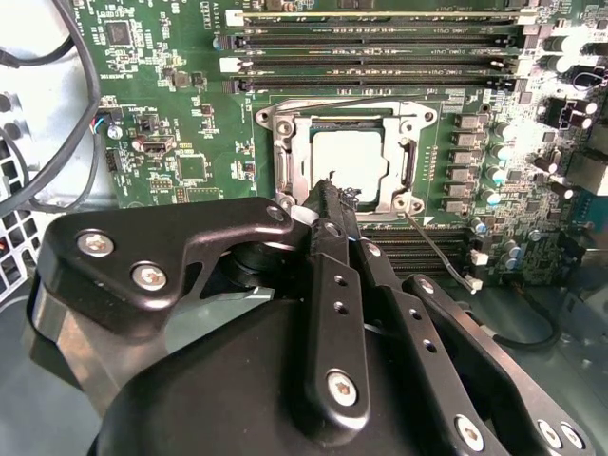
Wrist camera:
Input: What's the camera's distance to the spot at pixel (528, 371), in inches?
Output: ~8.0 inches
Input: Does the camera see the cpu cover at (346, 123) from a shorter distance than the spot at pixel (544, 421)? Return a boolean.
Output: false
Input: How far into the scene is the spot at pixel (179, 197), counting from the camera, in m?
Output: ~0.237 metres
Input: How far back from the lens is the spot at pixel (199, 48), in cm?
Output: ~19.9 centimetres
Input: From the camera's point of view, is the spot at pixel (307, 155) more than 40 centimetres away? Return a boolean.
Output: false
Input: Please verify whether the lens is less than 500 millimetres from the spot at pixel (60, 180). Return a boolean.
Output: true
